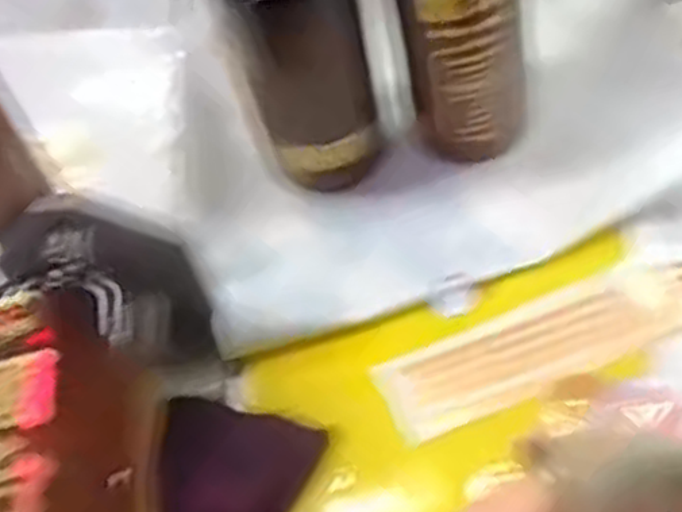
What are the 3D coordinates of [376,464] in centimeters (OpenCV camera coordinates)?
(2.0, 10.6, 49.5)

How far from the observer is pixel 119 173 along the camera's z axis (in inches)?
25.47

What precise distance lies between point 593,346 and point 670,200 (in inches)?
4.30

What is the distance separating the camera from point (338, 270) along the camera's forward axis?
1.898ft

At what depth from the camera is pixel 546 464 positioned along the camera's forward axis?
27.8 cm

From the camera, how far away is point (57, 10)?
0.688m

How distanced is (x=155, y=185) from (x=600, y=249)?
0.296m

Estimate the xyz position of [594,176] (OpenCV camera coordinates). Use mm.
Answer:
(154, -48, 559)

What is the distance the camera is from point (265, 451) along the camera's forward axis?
0.480 metres

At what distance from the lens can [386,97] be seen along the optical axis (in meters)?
0.607

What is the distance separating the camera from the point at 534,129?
0.581 meters

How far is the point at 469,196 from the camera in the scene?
0.566 m

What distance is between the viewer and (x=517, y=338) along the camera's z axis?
515 mm

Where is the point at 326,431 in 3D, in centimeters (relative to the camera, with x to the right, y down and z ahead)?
(-0.6, 9.1, 50.7)
